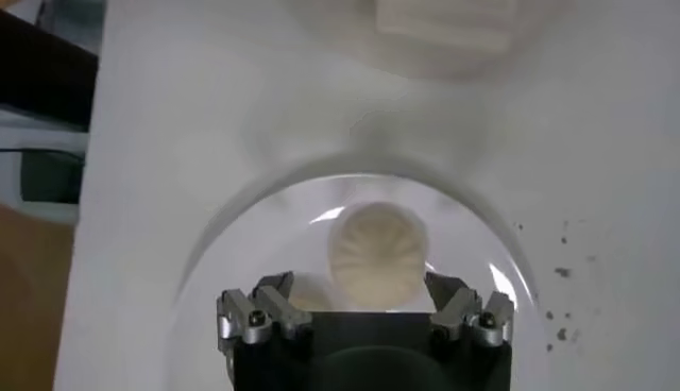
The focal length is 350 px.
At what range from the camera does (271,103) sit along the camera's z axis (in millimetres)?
322

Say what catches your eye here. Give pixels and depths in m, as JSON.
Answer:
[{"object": "pleated baozi", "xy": [377, 253], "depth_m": 0.300}, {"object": "plate", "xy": [266, 228], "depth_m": 0.294}]

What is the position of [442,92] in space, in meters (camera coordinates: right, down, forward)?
(0.094, -0.099, 0.330)

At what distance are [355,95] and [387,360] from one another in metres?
0.25

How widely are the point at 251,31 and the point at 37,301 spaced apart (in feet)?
3.86

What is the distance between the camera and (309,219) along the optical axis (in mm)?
299

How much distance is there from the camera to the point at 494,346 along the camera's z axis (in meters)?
0.14

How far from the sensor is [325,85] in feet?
1.07

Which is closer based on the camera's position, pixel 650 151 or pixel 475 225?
pixel 475 225

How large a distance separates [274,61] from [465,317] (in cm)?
27.5

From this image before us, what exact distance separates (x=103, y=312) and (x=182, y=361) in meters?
0.08

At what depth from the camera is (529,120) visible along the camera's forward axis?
1.088ft

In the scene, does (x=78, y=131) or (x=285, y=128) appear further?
(x=78, y=131)

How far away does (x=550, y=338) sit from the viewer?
0.32 metres

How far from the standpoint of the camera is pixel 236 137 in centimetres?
31.8

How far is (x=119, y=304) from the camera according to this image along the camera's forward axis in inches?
11.80

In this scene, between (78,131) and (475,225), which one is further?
(78,131)

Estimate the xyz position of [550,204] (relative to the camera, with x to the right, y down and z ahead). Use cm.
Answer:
(19.5, 0.7, 32.6)
